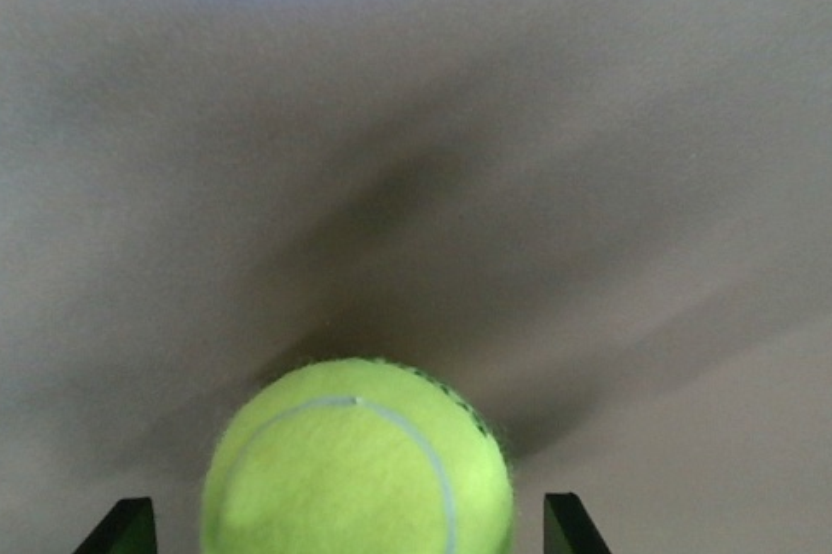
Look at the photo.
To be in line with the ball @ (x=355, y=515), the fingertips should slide 0.3 cm to the right.
